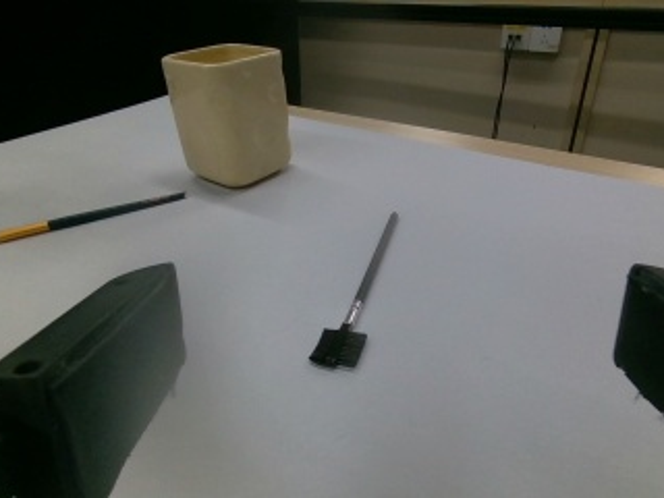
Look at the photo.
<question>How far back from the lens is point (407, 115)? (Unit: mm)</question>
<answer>Somewhere near 1612 mm.</answer>
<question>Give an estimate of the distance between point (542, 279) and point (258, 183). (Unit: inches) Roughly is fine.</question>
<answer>~10 in</answer>
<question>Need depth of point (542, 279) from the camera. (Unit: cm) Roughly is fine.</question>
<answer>Its depth is about 28 cm.</answer>
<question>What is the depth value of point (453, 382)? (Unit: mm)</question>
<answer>Point (453, 382) sits about 217 mm away.</answer>
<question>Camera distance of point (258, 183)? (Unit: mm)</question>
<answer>Depth: 428 mm.</answer>
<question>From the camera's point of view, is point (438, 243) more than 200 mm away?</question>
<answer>yes</answer>
